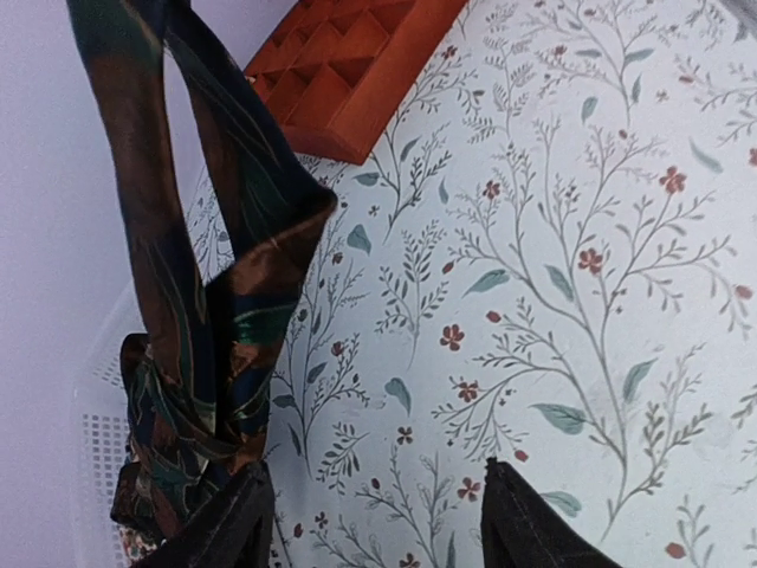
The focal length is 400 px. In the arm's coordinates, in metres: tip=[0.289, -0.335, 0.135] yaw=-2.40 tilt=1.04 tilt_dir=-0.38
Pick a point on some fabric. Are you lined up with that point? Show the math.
Fabric: at (195, 372)
Where the gripper would land if lowered vertically: (526, 461)
Offset right in the picture ≈ -0.066 m
Offset up in the picture ≈ 0.033 m
Picture right, in the arm's axes = (cos(yaw), sin(yaw)) = (cos(-2.40), sin(-2.40)) = (-0.737, -0.675)
Picture up, in the arm's axes = (-sin(yaw), cos(yaw)) = (0.675, -0.737)
Move = offset right · picture right + offset up · picture up = -0.066 · (-0.737, -0.675) + 0.033 · (0.675, -0.737) = (0.071, 0.020) m
New position = tip + move = (0.289, -0.335) + (0.071, 0.020) = (0.360, -0.315) m
Distance to move = √(0.071² + 0.020²) = 0.074 m
Lined up (within 0.02 m)? 0.074 ≥ 0.02, so no
